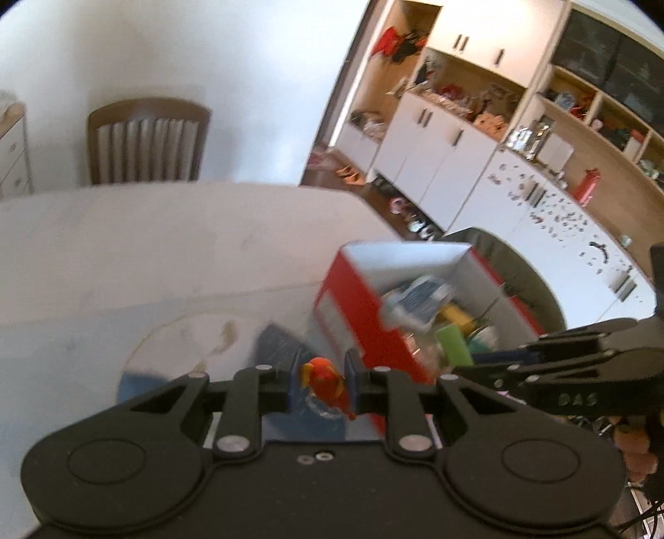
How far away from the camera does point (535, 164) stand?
167.3cm

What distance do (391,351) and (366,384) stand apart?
0.199 metres

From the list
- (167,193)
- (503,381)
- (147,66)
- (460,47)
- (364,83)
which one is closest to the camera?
(503,381)

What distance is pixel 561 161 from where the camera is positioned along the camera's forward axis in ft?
5.114

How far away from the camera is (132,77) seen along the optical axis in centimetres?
75.1

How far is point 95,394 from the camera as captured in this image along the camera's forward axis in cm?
23.3

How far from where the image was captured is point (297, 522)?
0.039 m

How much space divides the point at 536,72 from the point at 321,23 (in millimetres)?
1463

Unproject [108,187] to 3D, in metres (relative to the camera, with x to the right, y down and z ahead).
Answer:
(-0.409, -0.180, 0.452)

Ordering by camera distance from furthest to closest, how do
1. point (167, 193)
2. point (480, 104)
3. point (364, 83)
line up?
point (364, 83) → point (480, 104) → point (167, 193)

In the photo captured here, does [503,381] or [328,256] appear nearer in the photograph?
[503,381]

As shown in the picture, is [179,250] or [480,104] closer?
[179,250]

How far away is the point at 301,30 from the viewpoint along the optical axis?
3.001 ft

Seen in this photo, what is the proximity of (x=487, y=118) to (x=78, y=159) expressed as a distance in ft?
8.199

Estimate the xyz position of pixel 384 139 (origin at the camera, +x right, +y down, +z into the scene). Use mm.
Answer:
(502, -1271, 2501)

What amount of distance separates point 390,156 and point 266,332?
2504mm

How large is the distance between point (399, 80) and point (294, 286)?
2900mm

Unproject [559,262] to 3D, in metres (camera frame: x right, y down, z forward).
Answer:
(1.402, -0.127, 1.493)

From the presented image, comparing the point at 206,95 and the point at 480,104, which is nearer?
the point at 206,95

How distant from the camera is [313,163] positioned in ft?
9.021

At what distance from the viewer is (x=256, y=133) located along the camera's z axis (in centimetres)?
119.8

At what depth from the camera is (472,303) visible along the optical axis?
51.0 centimetres

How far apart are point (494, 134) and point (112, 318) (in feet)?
7.798
